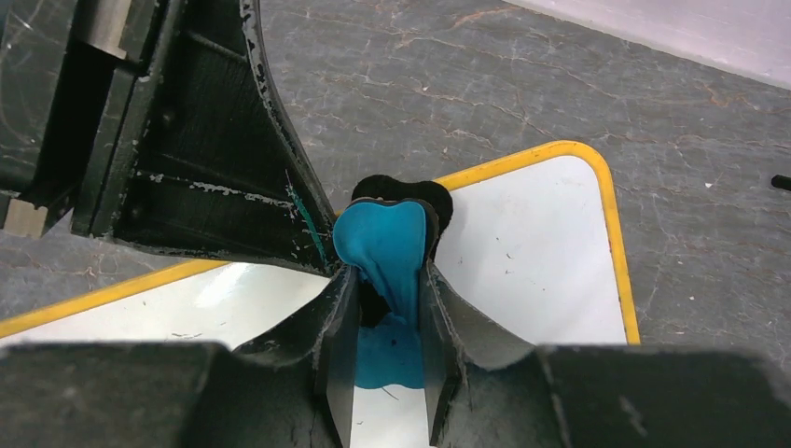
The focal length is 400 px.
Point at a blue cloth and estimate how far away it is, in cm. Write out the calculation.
Position in the image: (380, 231)
Endpoints: (380, 204), (380, 386)
Size in pixels = 386 − 204 = 182 px
True size ≈ 6.5 cm
Distance = focal length × true size ÷ size in pixels = 400 × 6.5 ÷ 182 = 14.3 cm
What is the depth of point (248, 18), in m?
0.10
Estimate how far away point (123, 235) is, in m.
0.11
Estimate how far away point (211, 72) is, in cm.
10.8
